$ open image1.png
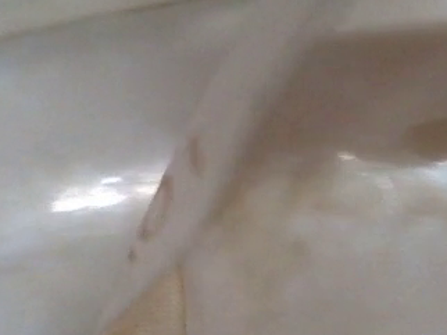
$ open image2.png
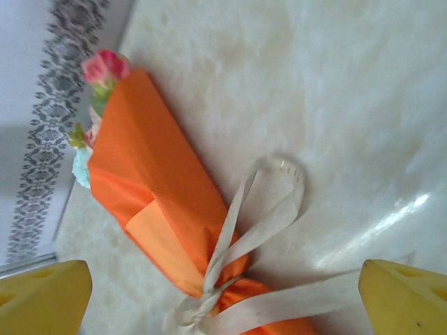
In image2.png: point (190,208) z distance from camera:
28.1 centimeters
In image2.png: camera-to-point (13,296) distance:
6.9 centimeters
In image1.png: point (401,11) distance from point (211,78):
3.1 centimeters
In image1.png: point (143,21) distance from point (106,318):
5.2 centimeters
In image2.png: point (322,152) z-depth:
24.3 centimeters
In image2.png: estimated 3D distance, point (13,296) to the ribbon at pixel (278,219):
21.6 centimeters
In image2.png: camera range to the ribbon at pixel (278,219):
25.7 centimeters
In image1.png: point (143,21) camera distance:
9.3 centimeters
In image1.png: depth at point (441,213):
9.2 centimeters
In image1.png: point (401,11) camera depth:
9.2 centimeters
